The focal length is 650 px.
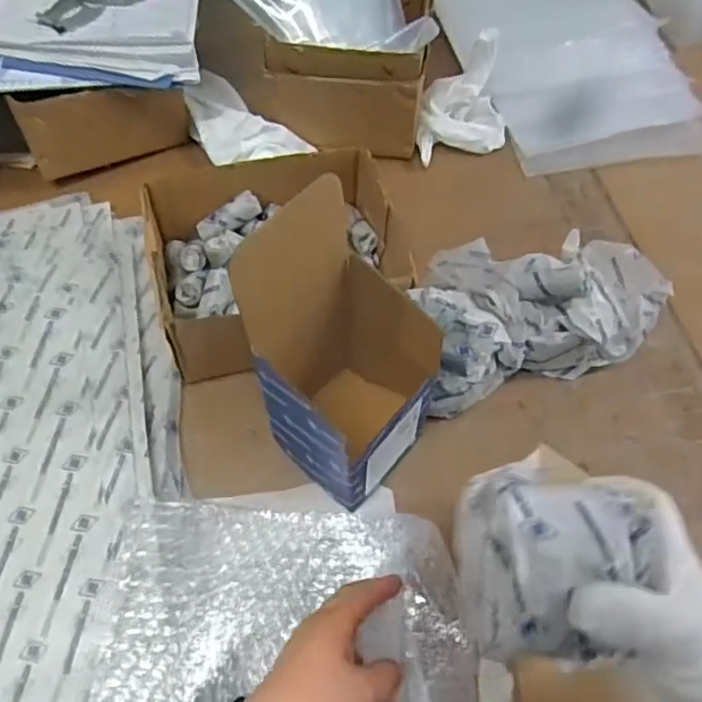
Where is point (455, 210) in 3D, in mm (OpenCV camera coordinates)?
(110, -148, 683)

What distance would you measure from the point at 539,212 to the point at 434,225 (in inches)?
4.24

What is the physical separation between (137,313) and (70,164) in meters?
0.18

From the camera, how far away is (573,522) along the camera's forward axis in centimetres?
31.2

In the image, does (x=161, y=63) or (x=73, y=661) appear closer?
(x=73, y=661)

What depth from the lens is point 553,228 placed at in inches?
25.97

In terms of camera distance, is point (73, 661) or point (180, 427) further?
point (180, 427)

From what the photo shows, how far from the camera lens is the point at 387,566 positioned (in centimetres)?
47.0

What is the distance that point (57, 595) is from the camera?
1.457ft

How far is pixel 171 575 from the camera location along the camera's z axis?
0.45 m

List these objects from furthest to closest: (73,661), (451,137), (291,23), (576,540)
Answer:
(451,137) → (291,23) → (73,661) → (576,540)

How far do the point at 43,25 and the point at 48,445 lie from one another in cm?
37.0

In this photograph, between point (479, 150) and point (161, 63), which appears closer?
point (161, 63)

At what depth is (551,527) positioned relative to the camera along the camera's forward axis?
1.021 feet

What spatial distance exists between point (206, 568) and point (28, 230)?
361 millimetres

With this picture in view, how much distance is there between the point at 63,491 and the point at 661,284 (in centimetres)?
50.2

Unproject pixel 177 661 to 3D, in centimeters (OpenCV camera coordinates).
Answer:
(-11.3, 20.3, 42.6)

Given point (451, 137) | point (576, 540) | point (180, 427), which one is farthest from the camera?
point (451, 137)

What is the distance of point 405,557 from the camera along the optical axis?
470 mm

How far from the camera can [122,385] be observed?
1.710ft

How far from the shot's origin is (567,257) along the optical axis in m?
0.56

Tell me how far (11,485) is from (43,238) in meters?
0.24

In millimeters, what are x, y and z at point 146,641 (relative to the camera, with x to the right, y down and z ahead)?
(-133, 190, 426)
